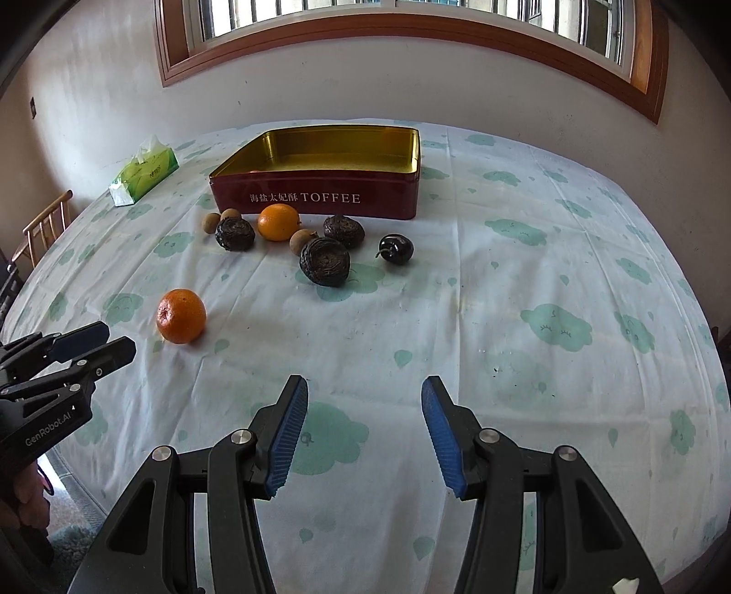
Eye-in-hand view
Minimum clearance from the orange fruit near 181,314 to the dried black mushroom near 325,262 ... 7.8 centimetres
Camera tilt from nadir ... 40°
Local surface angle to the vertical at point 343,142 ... 3°
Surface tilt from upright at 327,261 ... 66°
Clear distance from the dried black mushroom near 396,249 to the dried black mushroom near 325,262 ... 2.6 centimetres
